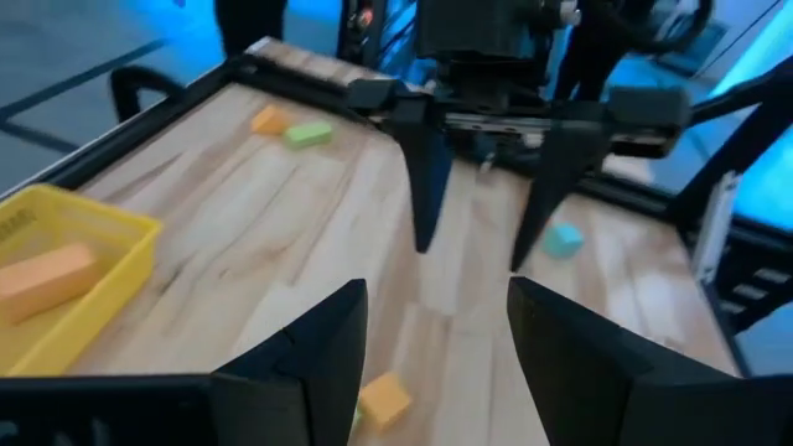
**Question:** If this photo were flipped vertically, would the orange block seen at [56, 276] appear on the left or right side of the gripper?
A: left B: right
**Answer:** A

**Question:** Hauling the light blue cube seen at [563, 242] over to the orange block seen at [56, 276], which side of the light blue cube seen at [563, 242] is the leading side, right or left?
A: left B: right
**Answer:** A

